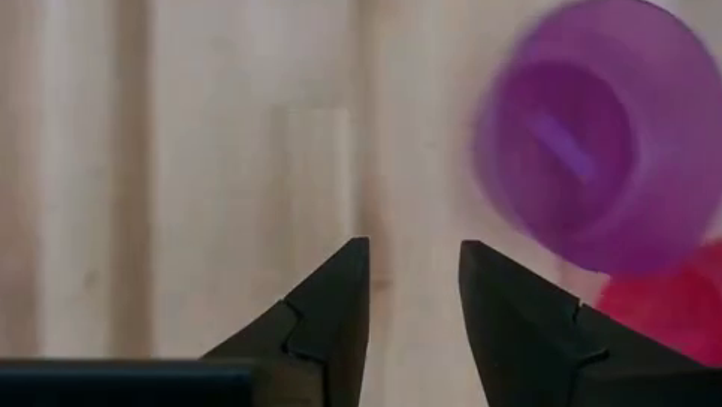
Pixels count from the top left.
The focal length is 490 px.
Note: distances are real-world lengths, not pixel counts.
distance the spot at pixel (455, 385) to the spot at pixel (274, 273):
105 mm
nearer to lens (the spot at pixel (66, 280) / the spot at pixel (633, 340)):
the spot at pixel (633, 340)
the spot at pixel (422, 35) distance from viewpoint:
236 mm
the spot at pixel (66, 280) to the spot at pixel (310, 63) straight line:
142 mm
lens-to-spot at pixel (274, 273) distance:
224 mm
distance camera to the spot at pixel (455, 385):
240 mm
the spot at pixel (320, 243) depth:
228 mm
